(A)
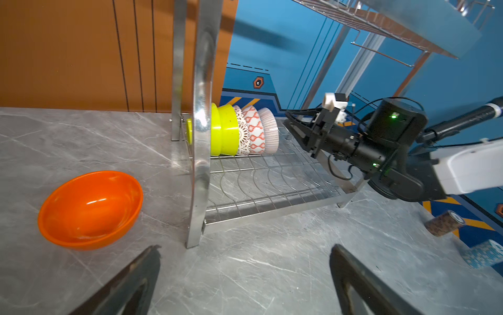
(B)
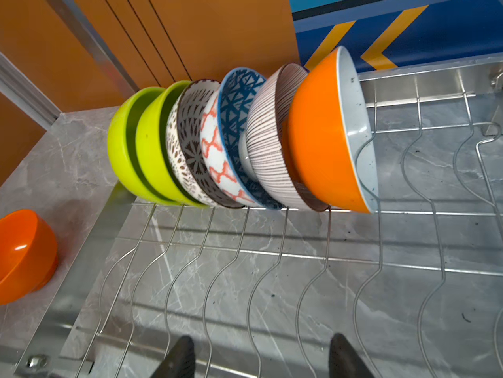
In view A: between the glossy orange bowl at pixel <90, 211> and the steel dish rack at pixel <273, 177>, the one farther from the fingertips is the steel dish rack.
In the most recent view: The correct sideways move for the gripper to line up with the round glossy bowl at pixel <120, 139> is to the left.
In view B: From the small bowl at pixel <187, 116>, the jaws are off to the right as seen in the photo.
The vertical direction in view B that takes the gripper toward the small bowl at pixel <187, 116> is up.
